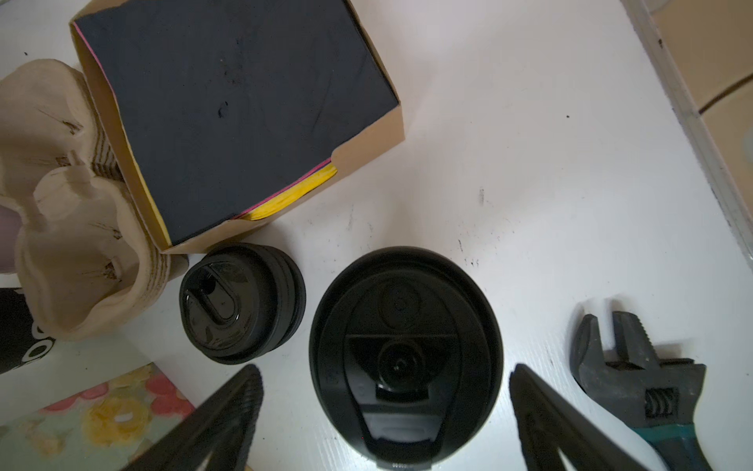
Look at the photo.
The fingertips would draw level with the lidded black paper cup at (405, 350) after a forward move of 0.5 in.
